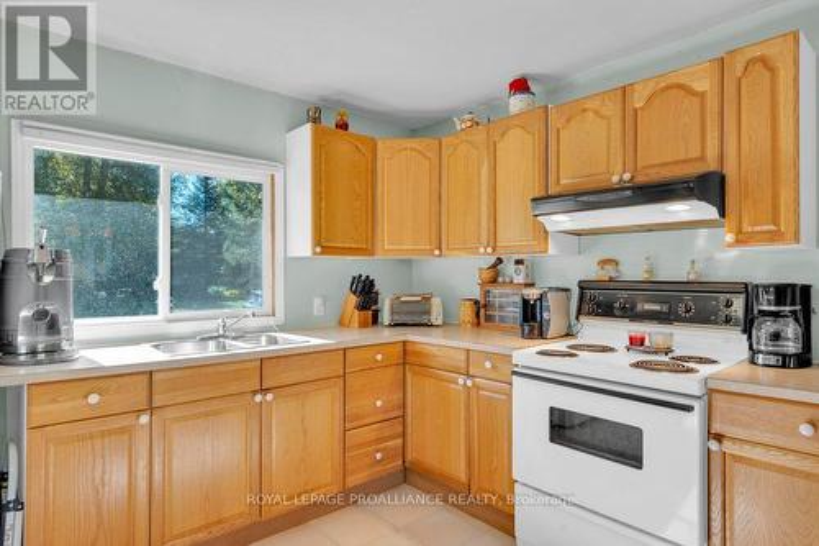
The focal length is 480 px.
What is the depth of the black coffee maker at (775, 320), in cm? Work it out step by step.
Edges: (780, 282), (780, 368)
Actual size ≈ 32.6 cm
Size in pixels = 368 − 282 = 86 px
Depth = focal length × actual size / size in pixels = 480 × 32.6 / 86 = 182.0 cm
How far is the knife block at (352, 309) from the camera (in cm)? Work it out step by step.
Edges: (350, 292), (350, 328)
Actual size ≈ 23.8 cm
Size in pixels = 328 − 292 = 36 px
Depth = focal length × actual size / size in pixels = 480 × 23.8 / 36 = 317.3 cm
